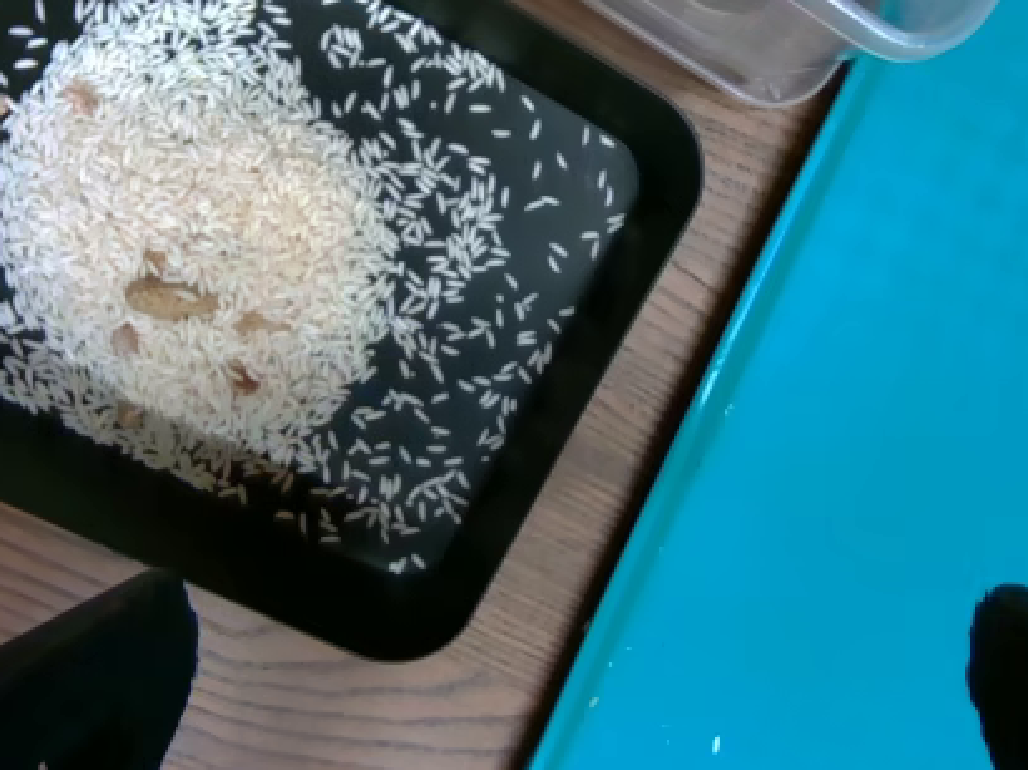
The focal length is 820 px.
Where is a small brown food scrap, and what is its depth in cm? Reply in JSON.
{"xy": [164, 299], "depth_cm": 25.2}
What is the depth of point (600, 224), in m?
0.27
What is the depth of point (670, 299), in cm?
28.0
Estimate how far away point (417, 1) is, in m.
0.25
